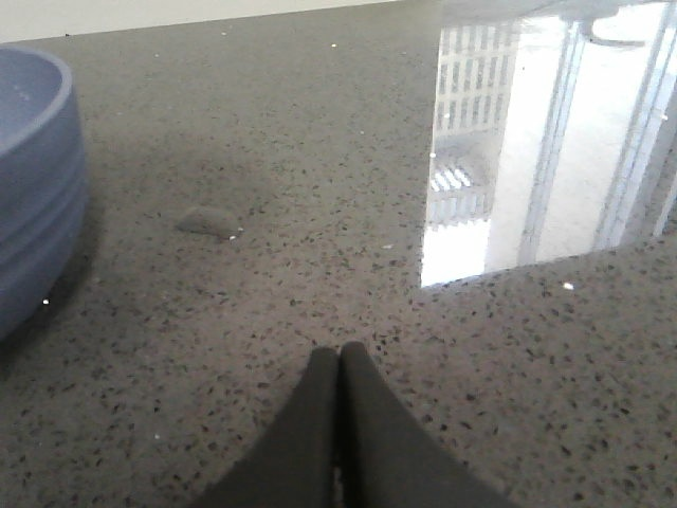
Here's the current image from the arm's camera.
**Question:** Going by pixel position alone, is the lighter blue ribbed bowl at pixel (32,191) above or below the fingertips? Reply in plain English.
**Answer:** The lighter blue ribbed bowl at pixel (32,191) appears above the fingertips in the shot.

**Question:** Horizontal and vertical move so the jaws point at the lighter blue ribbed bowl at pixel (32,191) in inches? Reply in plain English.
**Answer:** You'd go 3.2 inches left and 1.4 inches up.

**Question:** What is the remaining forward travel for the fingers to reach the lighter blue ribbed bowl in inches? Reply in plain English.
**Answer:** 1.4 inches from the fingertips.

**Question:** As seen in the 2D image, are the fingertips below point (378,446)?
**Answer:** No.

